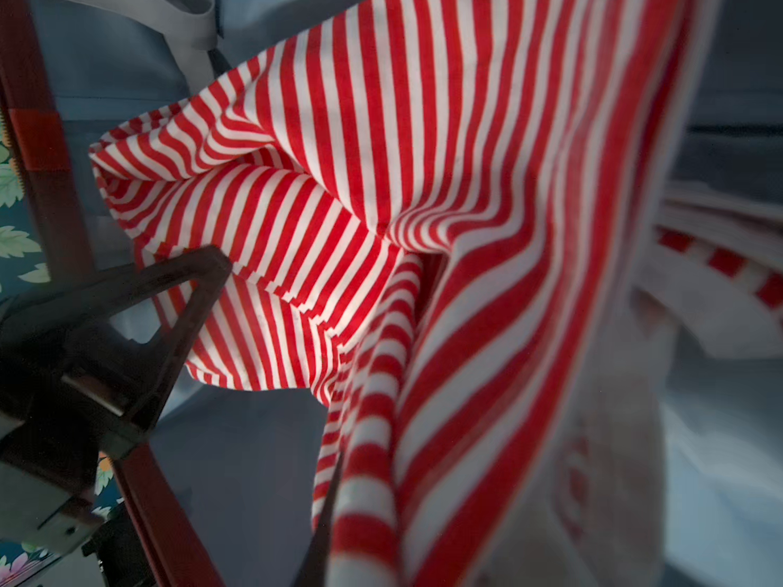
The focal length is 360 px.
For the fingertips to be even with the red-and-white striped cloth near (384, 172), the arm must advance 6.3 cm.
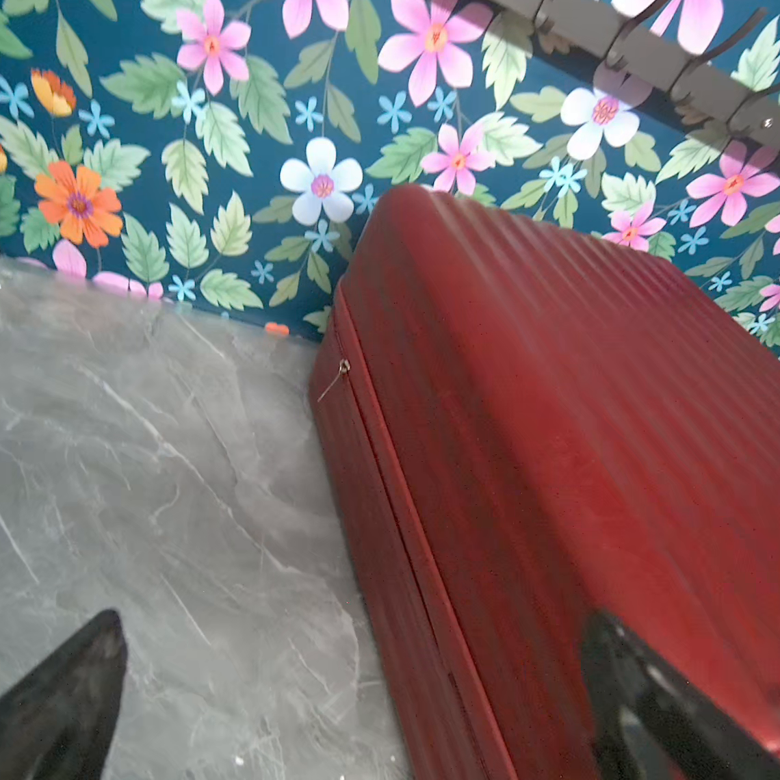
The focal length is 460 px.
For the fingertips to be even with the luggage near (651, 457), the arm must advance 13.4 cm.
